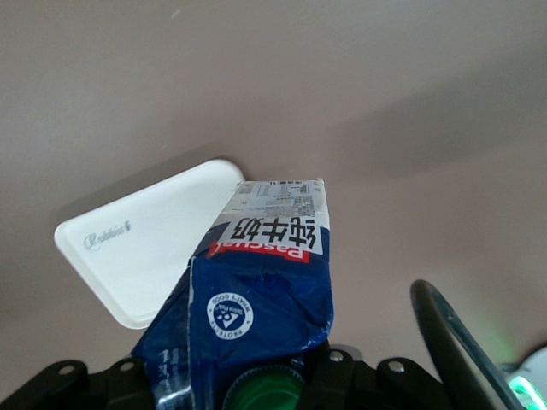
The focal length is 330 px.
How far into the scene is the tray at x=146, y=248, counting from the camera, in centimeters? About 50.0 centimeters.
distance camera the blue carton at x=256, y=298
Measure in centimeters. About 12.1 centimeters.
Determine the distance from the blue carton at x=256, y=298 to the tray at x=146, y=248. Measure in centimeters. About 42.4 centimeters.
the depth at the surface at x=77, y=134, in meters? About 0.433 meters.
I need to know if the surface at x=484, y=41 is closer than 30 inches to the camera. Yes.
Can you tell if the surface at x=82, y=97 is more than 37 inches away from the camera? No.
